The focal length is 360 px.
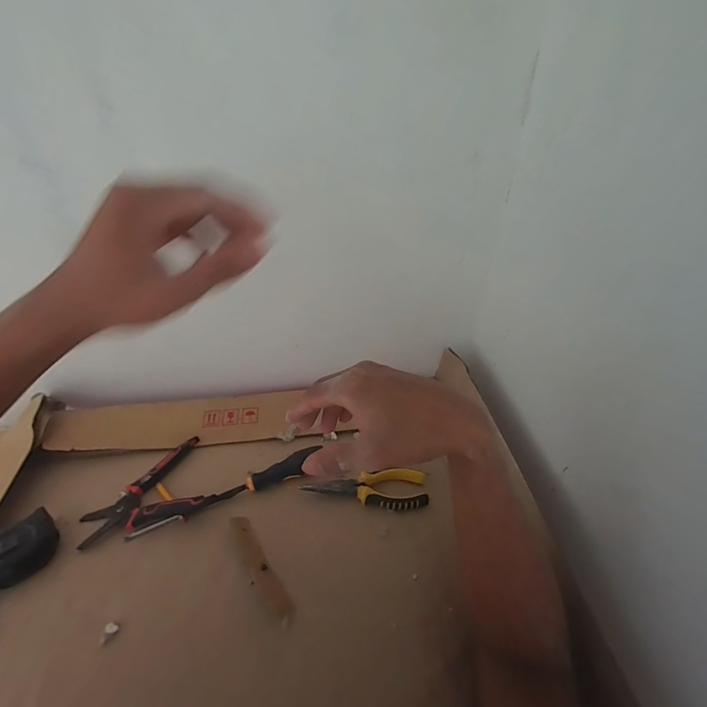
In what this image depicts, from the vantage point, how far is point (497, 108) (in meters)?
0.418

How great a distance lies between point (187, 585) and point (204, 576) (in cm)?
1.8

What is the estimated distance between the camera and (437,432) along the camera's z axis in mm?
237

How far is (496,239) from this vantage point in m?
0.490

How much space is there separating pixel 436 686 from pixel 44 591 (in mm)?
411

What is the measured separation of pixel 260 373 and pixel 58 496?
1.007ft

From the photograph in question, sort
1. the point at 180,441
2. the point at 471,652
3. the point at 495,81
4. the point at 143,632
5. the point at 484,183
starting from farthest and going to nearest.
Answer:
the point at 180,441, the point at 484,183, the point at 495,81, the point at 143,632, the point at 471,652

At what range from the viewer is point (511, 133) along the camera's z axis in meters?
0.427

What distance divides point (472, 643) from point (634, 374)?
281 millimetres

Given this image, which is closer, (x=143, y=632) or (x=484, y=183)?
(x=143, y=632)

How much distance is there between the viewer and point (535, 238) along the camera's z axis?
0.462m

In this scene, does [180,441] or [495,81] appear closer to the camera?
[495,81]

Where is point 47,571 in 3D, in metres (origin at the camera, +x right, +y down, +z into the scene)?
(-0.340, 0.243, 0.404)

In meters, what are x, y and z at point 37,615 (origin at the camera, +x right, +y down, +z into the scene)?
(-0.321, 0.267, 0.369)

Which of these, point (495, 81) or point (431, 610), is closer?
point (431, 610)

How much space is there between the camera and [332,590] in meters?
0.390

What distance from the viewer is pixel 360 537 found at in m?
0.430

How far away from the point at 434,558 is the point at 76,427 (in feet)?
1.773

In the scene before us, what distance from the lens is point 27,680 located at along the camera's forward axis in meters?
0.329

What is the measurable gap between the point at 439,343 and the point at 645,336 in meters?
0.294

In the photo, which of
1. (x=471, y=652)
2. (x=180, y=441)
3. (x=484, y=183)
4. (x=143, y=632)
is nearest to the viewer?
(x=471, y=652)

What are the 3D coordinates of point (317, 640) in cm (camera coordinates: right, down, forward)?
(-3.5, 27.7, 35.1)

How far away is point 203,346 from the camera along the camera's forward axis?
0.595 meters
